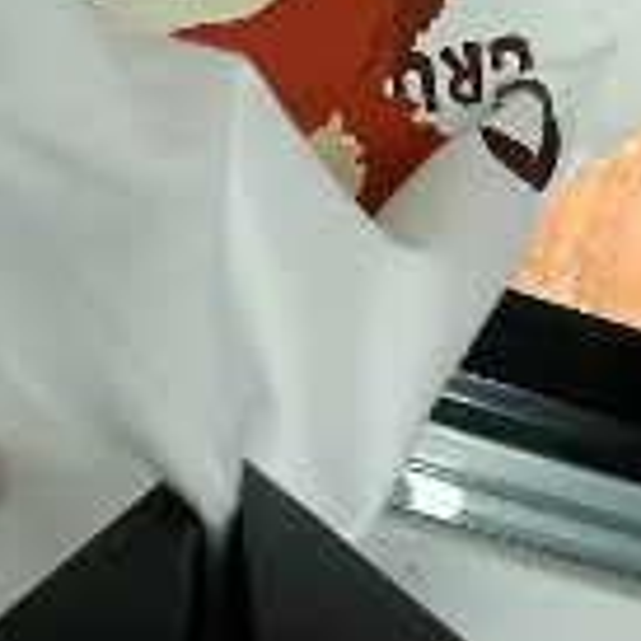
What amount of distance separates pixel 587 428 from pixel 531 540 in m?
0.05

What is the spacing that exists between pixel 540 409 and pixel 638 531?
0.231 ft

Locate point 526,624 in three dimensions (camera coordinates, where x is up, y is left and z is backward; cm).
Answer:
(-12.6, -8.5, -45.0)

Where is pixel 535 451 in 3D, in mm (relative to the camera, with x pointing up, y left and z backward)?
(-51, -83, -426)

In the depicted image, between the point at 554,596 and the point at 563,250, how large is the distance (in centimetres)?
15.0

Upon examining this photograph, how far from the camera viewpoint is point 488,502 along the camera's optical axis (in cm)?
43.3

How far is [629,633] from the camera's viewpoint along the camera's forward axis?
1.483 ft

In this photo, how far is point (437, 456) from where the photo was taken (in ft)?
1.39

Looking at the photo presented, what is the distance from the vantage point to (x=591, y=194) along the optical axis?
1.240ft

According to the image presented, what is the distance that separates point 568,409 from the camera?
41.8 centimetres

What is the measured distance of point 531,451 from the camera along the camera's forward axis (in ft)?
1.40

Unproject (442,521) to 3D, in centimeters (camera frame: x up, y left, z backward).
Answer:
(-8.1, -4.8, -43.2)

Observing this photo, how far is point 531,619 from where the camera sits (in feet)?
1.47

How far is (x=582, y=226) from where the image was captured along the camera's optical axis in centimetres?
38.3

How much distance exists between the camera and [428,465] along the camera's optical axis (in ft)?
1.40
